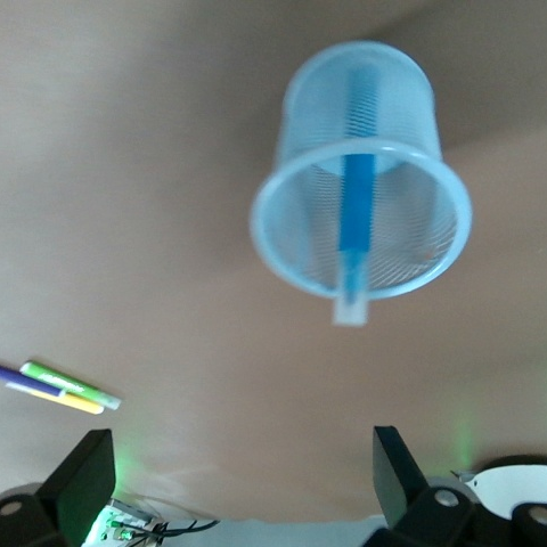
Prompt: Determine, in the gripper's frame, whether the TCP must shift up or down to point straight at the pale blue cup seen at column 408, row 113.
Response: Up

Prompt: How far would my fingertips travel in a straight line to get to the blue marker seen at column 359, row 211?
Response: About 11.7 centimetres

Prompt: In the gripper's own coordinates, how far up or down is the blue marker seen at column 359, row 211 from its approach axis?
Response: 8.4 centimetres up

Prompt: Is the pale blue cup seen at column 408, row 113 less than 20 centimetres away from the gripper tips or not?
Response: Yep

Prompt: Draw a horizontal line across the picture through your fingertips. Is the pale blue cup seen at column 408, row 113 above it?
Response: Yep

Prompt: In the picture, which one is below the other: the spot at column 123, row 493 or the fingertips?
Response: The spot at column 123, row 493

